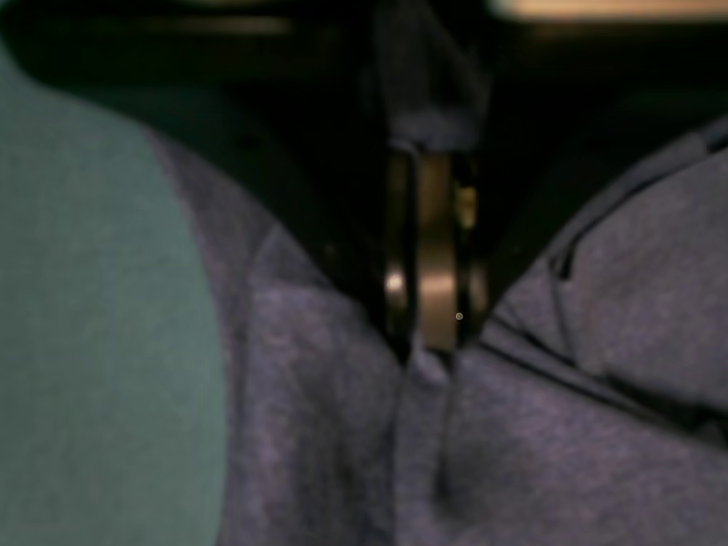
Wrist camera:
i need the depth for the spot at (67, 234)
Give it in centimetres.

9.6 centimetres, roughly.

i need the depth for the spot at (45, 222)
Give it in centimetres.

9.5 centimetres, roughly.

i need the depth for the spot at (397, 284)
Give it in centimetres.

9.3 centimetres, roughly.

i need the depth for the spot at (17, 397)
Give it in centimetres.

8.9 centimetres, roughly.

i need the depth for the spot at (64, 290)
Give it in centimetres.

9.4 centimetres, roughly.

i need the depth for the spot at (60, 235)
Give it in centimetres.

9.5 centimetres, roughly.

